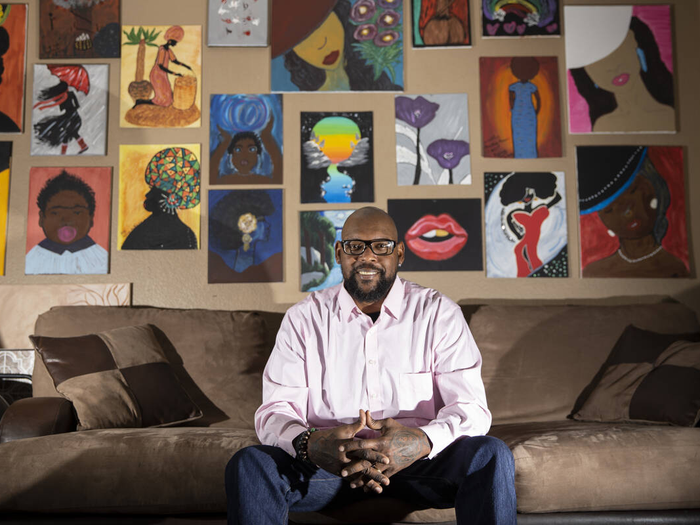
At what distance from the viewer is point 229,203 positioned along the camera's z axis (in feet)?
10.8

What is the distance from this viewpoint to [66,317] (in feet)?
9.46

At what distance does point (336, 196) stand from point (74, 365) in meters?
1.46

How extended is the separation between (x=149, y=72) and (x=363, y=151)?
119 cm

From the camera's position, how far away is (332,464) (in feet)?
5.57

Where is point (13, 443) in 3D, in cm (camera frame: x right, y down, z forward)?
(-113, 61, 216)

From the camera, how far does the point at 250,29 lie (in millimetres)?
3358

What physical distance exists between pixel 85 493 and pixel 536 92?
2.77m

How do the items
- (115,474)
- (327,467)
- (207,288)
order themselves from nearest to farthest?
(327,467), (115,474), (207,288)

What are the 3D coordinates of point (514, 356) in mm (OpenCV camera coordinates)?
(735, 420, 2825)

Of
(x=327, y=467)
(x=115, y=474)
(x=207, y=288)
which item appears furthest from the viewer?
(x=207, y=288)

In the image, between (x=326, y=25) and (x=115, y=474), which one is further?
(x=326, y=25)

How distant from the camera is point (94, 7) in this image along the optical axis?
11.1 ft

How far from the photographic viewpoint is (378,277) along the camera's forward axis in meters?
2.17

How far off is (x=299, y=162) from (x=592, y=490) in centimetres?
207

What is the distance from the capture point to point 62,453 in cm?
210

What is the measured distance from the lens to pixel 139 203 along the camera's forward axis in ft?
10.8

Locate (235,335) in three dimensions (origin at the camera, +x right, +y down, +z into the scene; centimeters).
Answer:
(-52, 33, 289)

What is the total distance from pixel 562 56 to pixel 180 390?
2.55 metres

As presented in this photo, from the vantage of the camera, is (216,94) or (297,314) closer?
(297,314)

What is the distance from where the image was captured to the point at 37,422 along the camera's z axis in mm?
2278

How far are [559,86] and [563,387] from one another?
160cm

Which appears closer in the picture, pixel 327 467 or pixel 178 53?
pixel 327 467
